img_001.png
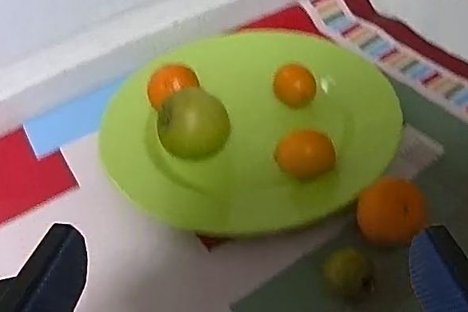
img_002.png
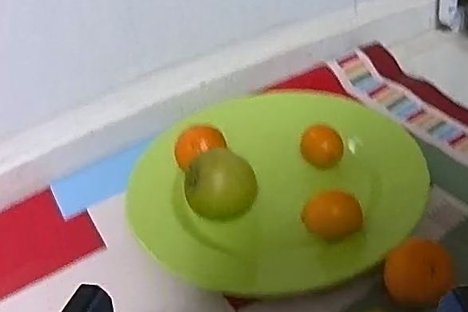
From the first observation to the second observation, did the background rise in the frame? No
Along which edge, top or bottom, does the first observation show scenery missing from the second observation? Bottom
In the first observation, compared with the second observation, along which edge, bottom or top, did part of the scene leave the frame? Top
